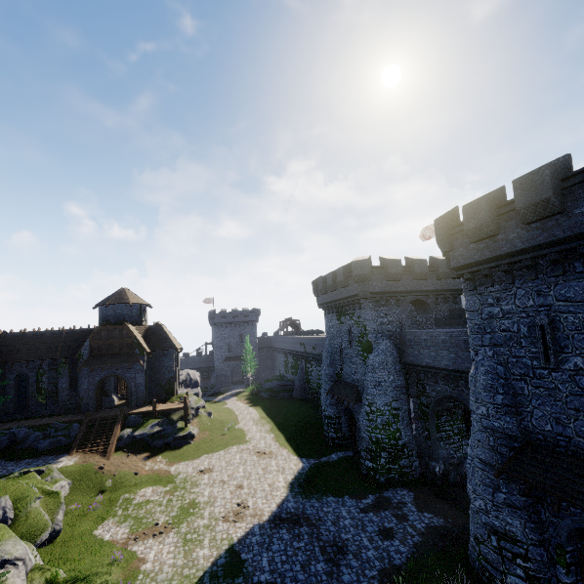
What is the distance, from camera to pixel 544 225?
1164 cm

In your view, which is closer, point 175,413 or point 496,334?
point 496,334

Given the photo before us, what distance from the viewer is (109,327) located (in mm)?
34505

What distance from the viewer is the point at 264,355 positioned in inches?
3015

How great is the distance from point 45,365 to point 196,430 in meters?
18.2

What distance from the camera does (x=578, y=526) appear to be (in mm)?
11090

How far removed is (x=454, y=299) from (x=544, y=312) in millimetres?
16572

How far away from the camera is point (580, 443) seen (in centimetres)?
1106

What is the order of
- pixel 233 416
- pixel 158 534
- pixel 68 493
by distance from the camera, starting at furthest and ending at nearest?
pixel 233 416, pixel 68 493, pixel 158 534

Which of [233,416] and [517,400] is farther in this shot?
[233,416]

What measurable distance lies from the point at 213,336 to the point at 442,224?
2502 inches

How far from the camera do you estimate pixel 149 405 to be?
113ft

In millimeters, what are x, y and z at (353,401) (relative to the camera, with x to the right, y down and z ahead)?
(5201, 9439, 26458)

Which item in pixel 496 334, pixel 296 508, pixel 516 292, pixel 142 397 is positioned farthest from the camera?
pixel 142 397

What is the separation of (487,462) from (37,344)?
43424 mm

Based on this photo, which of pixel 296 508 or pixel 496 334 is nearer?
pixel 496 334

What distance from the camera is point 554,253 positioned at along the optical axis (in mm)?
11437

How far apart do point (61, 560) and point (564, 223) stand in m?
28.0

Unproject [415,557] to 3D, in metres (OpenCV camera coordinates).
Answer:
(6.20, 13.34, 15.40)

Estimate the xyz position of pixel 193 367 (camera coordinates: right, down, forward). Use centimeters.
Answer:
(-2263, 1761, 7210)

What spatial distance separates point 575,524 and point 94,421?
36.1m

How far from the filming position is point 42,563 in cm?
1576

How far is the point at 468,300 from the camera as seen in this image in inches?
619
